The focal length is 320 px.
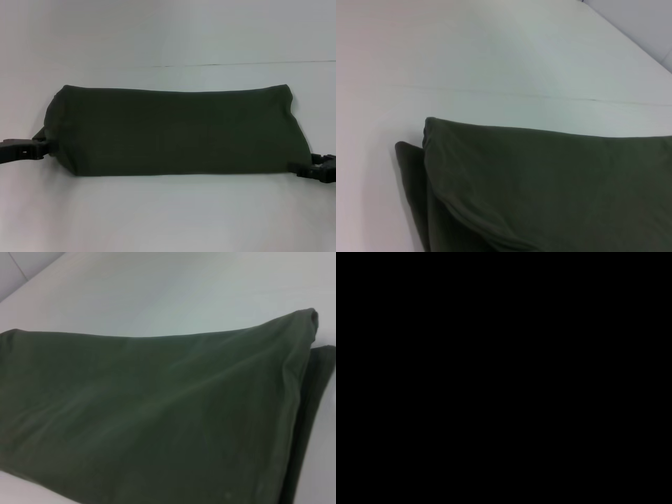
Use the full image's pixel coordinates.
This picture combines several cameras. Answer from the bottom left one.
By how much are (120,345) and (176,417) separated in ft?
0.610

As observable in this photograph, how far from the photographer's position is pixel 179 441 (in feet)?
0.883

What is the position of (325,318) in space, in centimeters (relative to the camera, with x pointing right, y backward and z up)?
(15.6, -32.4, 6.1)

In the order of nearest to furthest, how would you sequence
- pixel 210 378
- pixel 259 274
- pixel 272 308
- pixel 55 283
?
pixel 210 378 < pixel 272 308 < pixel 259 274 < pixel 55 283

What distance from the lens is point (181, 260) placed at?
0.608 meters

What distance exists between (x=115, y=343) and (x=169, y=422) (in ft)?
0.643

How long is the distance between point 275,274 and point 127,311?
231mm

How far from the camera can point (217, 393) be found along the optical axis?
0.945 feet

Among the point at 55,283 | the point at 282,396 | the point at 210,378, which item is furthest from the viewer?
the point at 55,283

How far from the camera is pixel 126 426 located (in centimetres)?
30.5

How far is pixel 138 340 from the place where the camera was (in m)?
0.427

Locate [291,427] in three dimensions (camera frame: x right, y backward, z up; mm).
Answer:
(91, -242, -36)

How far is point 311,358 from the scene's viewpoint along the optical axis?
0.285 meters

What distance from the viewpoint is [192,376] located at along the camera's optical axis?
1.072 feet

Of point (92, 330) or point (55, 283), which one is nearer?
point (92, 330)

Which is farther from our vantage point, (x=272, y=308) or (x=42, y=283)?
(x=42, y=283)

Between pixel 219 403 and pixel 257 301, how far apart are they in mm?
176

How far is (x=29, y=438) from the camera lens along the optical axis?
351 mm

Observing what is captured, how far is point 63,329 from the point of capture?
562mm

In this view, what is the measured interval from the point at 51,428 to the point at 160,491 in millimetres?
161

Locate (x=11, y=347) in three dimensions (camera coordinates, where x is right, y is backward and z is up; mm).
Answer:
(-264, -532, 52)

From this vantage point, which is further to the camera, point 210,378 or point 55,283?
point 55,283

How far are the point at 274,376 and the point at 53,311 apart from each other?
20.20 inches
